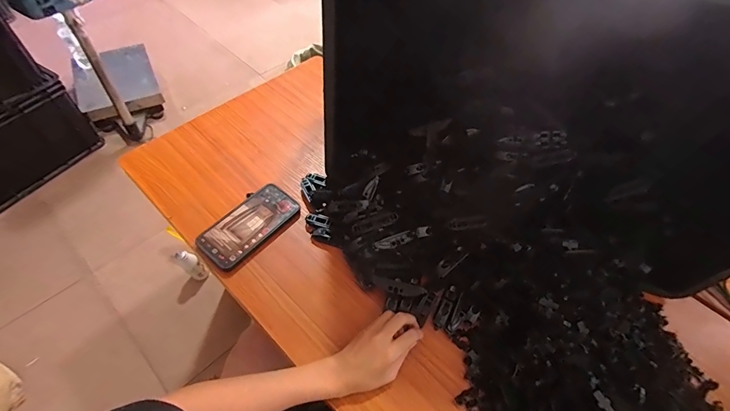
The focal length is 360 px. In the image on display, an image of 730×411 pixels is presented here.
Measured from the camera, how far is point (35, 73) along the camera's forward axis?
1249mm

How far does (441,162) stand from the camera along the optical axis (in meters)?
0.64

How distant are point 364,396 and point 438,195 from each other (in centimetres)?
32.3

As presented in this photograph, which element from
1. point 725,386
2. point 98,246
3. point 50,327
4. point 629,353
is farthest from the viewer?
point 98,246

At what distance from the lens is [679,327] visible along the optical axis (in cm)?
61.8

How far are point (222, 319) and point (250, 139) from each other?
25.27 inches

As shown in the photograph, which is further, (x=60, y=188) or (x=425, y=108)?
(x=60, y=188)

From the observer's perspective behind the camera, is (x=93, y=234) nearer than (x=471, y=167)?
No

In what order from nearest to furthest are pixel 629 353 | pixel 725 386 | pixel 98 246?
1. pixel 629 353
2. pixel 725 386
3. pixel 98 246

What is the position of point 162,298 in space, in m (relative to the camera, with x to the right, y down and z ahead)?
(-0.643, 0.295, 1.160)

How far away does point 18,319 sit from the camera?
43.64 inches

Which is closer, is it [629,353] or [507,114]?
[629,353]

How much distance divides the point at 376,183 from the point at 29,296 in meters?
1.25

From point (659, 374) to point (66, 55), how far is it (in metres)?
2.30

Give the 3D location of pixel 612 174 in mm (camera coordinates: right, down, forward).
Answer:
(415, -53, 612)

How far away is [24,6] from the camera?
3.288ft

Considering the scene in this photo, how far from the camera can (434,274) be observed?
557 mm

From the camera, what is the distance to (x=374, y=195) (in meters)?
0.62

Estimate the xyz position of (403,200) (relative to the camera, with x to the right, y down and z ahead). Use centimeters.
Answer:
(6.5, -0.9, 62.4)

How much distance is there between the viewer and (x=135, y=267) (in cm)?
125.2

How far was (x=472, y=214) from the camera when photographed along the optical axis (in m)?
0.61

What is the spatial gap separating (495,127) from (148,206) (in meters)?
1.30

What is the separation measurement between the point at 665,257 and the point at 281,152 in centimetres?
67.1
